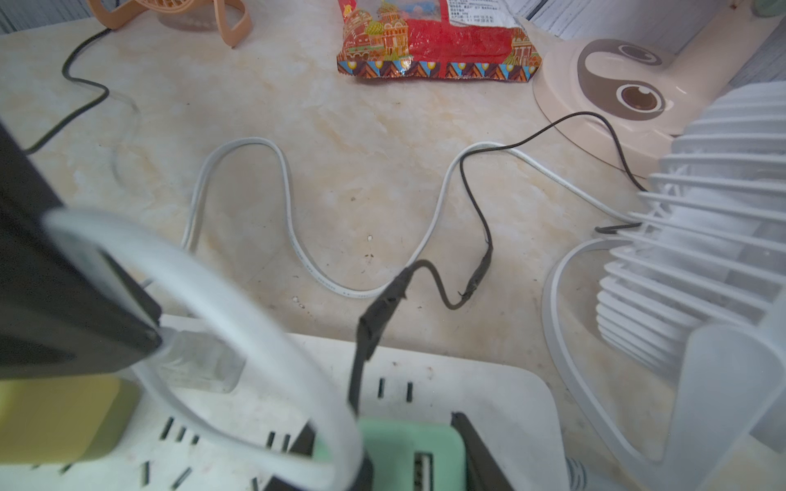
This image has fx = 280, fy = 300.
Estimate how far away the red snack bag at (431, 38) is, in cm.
28.0
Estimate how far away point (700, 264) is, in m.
0.101
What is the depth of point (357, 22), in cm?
25.9
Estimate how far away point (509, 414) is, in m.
0.120
